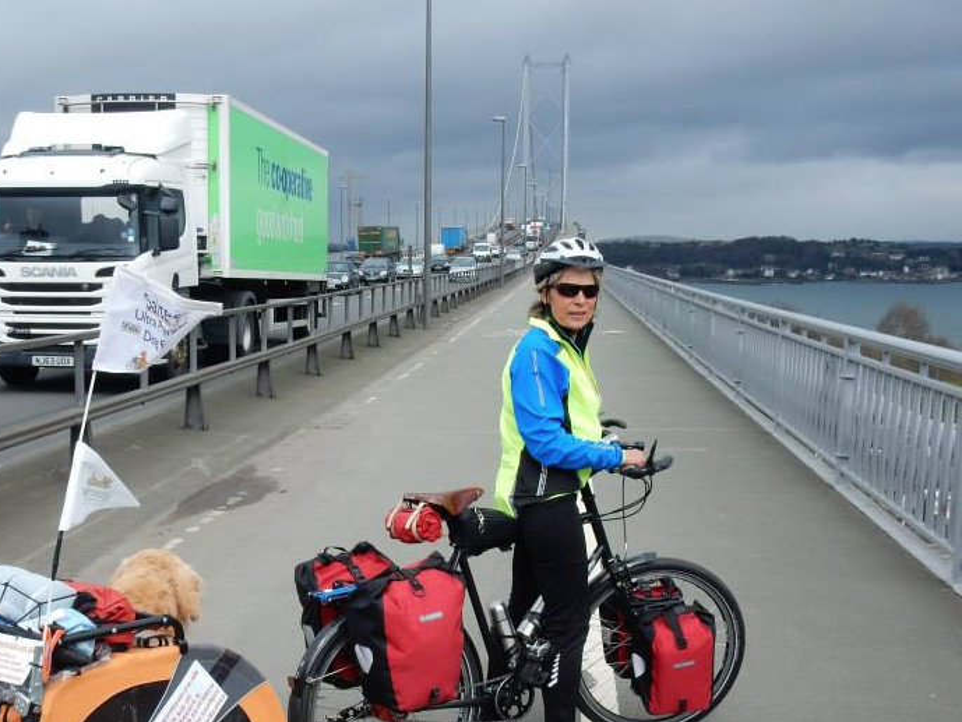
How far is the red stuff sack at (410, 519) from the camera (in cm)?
425.4
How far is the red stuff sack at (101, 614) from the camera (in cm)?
342.2
